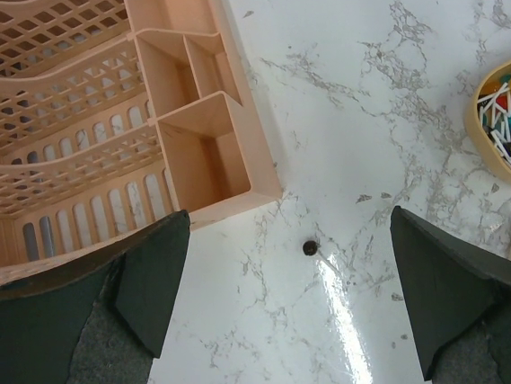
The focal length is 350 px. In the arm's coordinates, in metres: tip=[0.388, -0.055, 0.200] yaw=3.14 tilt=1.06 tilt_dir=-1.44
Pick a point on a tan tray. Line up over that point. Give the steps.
Tan tray: pixel (483, 146)
Spot straight below the gripper: (340, 226)
Gap right in the image ≈ 0.121 m
Gap up in the image ≈ 0.061 m
Image right, in the arm's axes = (cos(yaw), sin(yaw)) = (cos(3.14), sin(3.14)) = (-1.000, 0.002)
Image up, in the arm's axes = (-sin(yaw), cos(yaw)) = (-0.002, -1.000)
Move = gap right × image right + gap up × image up = 0.121 × (-1.000, 0.002) + 0.061 × (-0.002, -1.000) = (-0.121, -0.061) m
New position = tip + move = (0.388, -0.055) + (-0.121, -0.061) = (0.267, -0.116) m
Distance to move = √((-0.121)² + (-0.061)²) = 0.136 m
Lined up before the move (within 0.02 m)? 0.136 ≥ 0.02, so no
